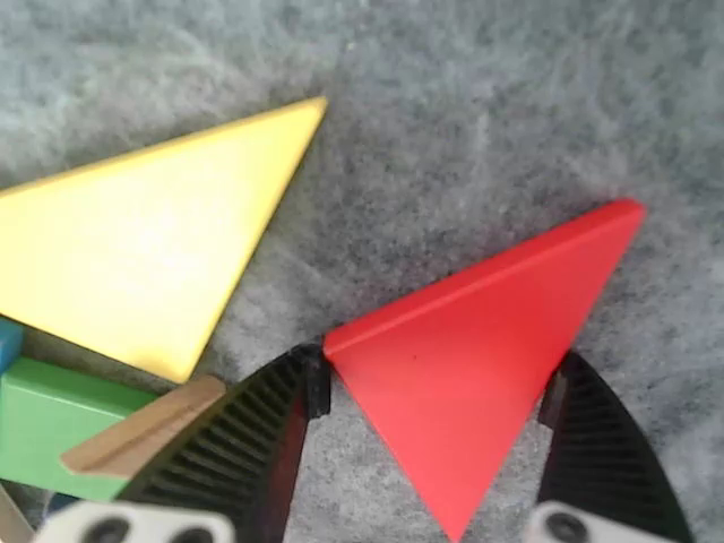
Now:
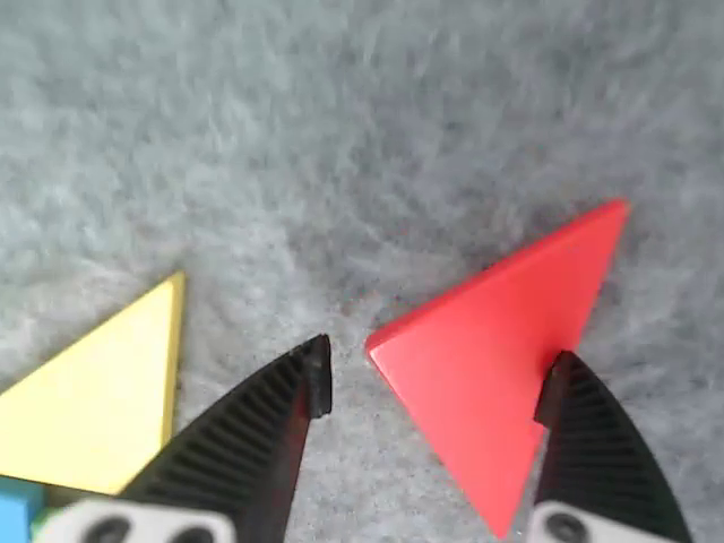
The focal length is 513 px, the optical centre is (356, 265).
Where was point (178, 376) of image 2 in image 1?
[261, 238]
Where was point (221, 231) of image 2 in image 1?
[399, 56]
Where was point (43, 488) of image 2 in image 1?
[27, 333]
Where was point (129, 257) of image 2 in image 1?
[251, 51]
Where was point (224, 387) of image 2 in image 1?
[315, 267]
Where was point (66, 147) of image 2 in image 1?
out of view
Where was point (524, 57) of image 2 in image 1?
out of view
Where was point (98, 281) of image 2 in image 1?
[193, 72]
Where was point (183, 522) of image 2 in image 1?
on the gripper
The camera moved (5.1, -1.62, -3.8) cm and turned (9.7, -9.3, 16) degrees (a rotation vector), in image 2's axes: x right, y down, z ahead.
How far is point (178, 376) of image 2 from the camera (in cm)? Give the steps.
In image 1: (261, 238)
Lens distortion: small
Without the rotation = (261, 238) rotated by (-9.7, 9.3, -16) degrees = (352, 340)
Parallax in x = 352 − 178 = 174 px
Pixels from centre = 352 − 356 = -4 px
Depth = (focal length × move right − pixels from centre × move ahead) ÷ parallax = (513 × 5.1 − (-4) × (-3.8)) ÷ 174 = (2616.3 − 15.2) ÷ 174 = 2601.1 ÷ 174 = 14.9 cm
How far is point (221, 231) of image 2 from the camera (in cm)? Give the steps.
In image 1: (399, 56)
Lens distortion: small
Without the rotation = (399, 56) rotated by (-9.7, 9.3, -16) degrees = (433, 133)
Parallax in x = 433 − 221 = 212 px
Pixels from centre = 433 − 356 = 77 px
Depth = (focal length × move right − pixels from centre × move ahead) ÷ parallax = (513 × 5.1 − 77 × (-3.8)) ÷ 212 = (2616.3 − (-292.6)) ÷ 212 = 2908.9 ÷ 212 = 13.7 cm
